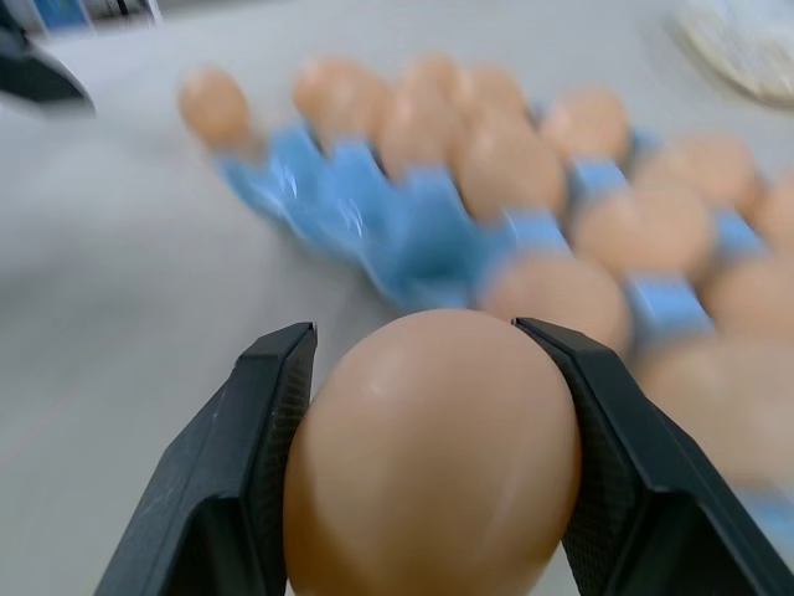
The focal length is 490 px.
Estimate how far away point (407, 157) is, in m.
0.216
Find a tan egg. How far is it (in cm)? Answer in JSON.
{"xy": [431, 484], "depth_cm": 6.3}
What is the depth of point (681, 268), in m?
0.168
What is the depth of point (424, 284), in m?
0.184
